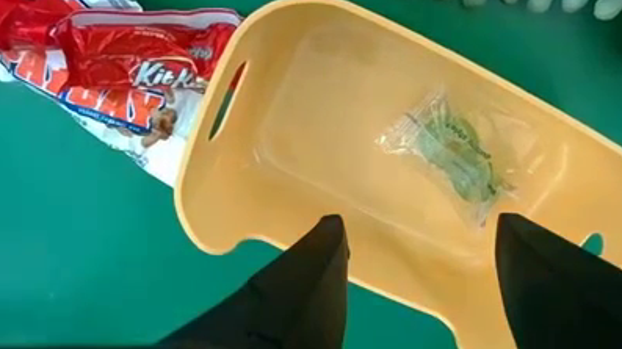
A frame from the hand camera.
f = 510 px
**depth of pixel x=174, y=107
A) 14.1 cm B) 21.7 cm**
B

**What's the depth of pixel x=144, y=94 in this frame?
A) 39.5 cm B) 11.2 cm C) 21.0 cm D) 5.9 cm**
C

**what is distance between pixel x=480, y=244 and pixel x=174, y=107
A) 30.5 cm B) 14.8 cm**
B

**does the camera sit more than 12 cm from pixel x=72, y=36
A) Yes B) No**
A

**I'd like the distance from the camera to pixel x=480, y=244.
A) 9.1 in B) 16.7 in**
A

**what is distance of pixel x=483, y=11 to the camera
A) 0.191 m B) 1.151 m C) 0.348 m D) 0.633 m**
A

